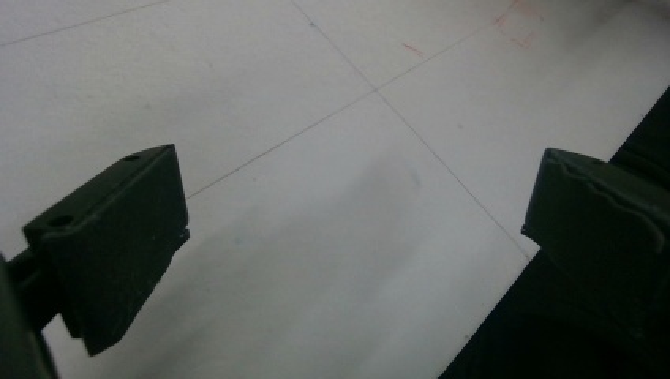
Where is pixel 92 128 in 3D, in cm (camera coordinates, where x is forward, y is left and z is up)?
(12.9, 9.2, 2.3)

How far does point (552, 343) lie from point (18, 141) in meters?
0.214

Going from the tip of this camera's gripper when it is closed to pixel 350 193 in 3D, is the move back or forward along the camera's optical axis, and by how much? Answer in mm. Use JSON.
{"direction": "forward", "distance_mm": 38}

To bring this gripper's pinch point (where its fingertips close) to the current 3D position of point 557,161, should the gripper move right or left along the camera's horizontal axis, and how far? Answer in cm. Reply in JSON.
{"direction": "right", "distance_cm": 4.5}

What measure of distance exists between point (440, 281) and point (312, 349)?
0.058 metres

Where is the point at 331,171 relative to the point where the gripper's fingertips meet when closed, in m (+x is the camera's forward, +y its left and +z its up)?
(0.040, 0.006, 0.003)

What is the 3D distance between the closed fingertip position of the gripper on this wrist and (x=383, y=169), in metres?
0.050

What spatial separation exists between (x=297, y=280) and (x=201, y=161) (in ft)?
0.195

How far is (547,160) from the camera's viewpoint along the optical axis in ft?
0.259

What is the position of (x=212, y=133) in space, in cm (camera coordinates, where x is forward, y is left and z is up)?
(14.1, 5.0, 2.3)

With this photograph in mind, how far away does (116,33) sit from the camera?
0.148 metres

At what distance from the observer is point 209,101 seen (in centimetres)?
14.6

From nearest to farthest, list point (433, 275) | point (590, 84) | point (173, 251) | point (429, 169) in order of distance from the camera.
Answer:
1. point (173, 251)
2. point (433, 275)
3. point (429, 169)
4. point (590, 84)

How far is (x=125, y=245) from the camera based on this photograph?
6.4 centimetres

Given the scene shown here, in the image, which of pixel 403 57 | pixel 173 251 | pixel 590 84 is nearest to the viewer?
pixel 173 251

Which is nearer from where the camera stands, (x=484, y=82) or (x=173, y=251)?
(x=173, y=251)

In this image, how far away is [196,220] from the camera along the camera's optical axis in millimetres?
125

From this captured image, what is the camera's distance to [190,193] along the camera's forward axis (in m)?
0.128

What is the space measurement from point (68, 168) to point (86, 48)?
5.6 cm

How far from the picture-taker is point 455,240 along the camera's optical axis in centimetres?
14.9

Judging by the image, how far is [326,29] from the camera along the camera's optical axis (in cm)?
18.2

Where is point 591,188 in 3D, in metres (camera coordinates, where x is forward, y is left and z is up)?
(0.068, -0.051, 0.000)

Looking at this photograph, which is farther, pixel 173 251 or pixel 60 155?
pixel 60 155

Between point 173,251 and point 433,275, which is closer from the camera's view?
point 173,251

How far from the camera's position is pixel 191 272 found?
117 mm

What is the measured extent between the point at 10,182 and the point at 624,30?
38.5cm

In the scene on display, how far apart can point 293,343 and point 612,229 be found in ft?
0.312
